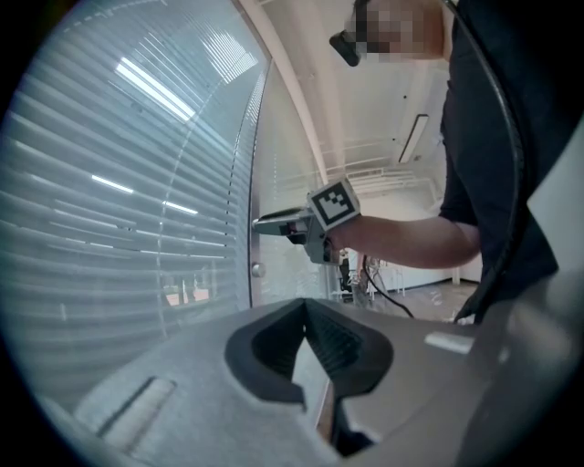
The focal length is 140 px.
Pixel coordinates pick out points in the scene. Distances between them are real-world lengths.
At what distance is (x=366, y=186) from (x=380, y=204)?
620mm

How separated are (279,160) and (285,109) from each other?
463mm

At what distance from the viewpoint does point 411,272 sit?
2.438 metres

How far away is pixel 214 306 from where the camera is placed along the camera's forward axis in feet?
0.637

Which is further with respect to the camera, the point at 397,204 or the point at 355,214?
the point at 397,204

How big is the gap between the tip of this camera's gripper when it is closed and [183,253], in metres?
0.178

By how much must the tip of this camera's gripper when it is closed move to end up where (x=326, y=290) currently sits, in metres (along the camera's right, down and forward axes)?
(0.246, 0.449, 0.980)

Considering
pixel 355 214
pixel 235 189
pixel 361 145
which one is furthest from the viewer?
pixel 361 145

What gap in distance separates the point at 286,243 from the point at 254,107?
49.3 cm

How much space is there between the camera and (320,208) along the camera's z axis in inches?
8.10

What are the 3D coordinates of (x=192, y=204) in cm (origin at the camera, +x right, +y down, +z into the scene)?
(-16.2, -4.1, 18.4)

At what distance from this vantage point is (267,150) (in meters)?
0.430

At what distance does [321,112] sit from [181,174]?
2.488 meters

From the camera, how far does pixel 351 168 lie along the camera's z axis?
9.626 ft

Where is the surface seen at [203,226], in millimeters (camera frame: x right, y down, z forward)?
(-151, -7, 202)

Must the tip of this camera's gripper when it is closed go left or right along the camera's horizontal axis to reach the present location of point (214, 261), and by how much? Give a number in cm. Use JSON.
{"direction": "left", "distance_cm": 14.6}

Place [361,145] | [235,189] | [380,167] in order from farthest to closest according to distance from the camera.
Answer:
[380,167] > [361,145] > [235,189]

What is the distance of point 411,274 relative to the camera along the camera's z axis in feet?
7.970

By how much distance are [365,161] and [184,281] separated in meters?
3.476

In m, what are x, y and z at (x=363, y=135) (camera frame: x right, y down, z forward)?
(1.252, -1.772, 2.106)

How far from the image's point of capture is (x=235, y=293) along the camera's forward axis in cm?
24.0

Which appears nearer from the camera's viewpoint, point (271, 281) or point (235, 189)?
point (235, 189)

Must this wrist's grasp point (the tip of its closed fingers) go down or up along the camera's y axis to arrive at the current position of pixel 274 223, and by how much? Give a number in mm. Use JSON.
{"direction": "up", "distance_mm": 66}

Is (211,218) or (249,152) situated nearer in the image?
(211,218)

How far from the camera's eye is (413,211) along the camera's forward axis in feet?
8.643

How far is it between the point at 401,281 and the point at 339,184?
11.154ft

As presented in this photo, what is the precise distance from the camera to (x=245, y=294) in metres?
0.259
